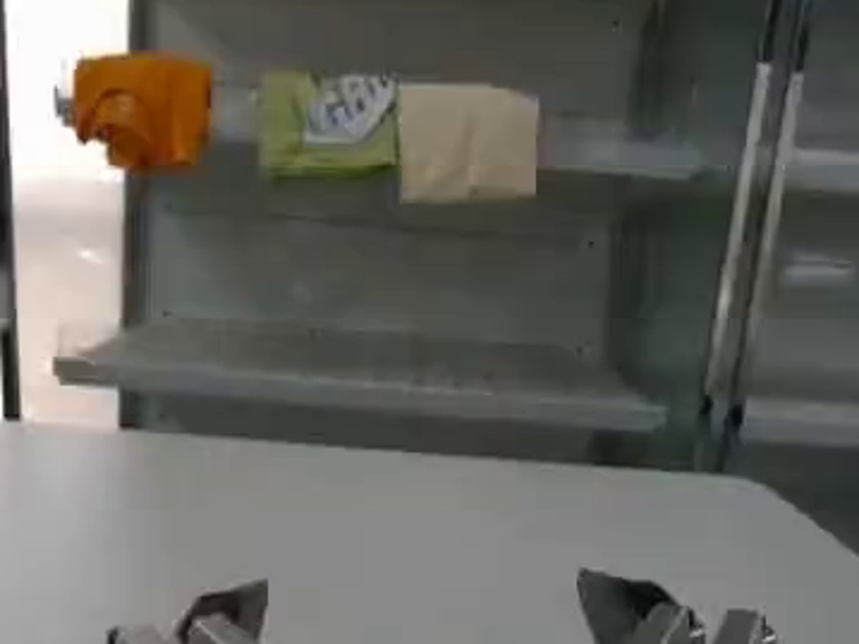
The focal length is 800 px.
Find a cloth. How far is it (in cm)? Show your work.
Position in the image: (139, 92)
Endpoints: (72, 111), (209, 111)
Apparent span = 209 - 72 = 137 px
Real span ≈ 18.9 cm
Depth = focal length * real span / apparent span = 800 * 18.9 / 137 = 110.4 cm
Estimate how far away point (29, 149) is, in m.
1.645
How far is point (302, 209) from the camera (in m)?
1.459
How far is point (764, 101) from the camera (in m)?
0.959
